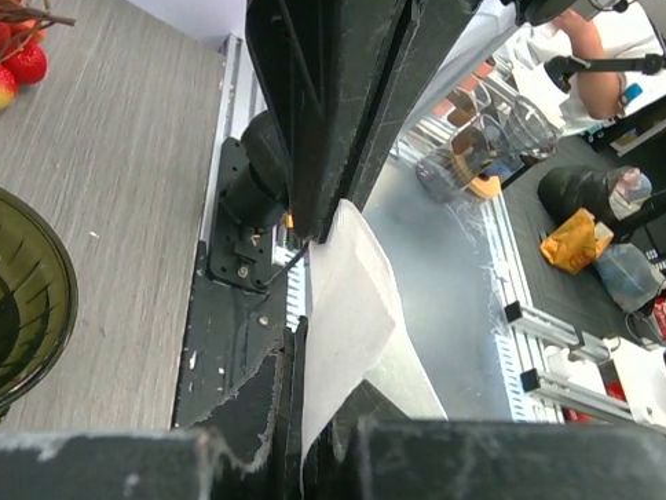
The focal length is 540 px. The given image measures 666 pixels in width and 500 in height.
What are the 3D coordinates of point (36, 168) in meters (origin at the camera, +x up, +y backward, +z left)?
(0.072, -0.474, 0.264)

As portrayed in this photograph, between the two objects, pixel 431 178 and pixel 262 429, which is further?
pixel 431 178

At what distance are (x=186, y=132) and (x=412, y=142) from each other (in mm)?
437

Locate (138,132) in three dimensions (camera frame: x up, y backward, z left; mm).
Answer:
(124, -571, 207)

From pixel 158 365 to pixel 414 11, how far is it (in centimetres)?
38.8

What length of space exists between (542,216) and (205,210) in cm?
313.4

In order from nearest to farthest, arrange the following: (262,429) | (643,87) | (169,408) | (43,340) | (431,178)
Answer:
(262,429) < (43,340) < (169,408) < (431,178) < (643,87)

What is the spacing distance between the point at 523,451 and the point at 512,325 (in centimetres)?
85.1

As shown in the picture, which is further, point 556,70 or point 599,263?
point 599,263

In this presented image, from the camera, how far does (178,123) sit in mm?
616

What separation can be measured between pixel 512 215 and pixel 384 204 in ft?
8.173

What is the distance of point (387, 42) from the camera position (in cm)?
14.2

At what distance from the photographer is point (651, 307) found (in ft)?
11.822

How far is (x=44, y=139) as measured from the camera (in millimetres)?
495

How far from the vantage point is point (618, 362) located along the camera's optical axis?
931 millimetres

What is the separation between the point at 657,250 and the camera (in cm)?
378.8

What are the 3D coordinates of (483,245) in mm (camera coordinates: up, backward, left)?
(6, -917, -253)

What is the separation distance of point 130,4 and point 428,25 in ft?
2.121

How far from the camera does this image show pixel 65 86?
542 millimetres

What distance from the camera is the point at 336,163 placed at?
153 millimetres

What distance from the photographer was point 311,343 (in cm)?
11.7

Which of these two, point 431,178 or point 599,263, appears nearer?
point 431,178

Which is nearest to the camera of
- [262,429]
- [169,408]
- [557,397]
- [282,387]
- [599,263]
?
[262,429]
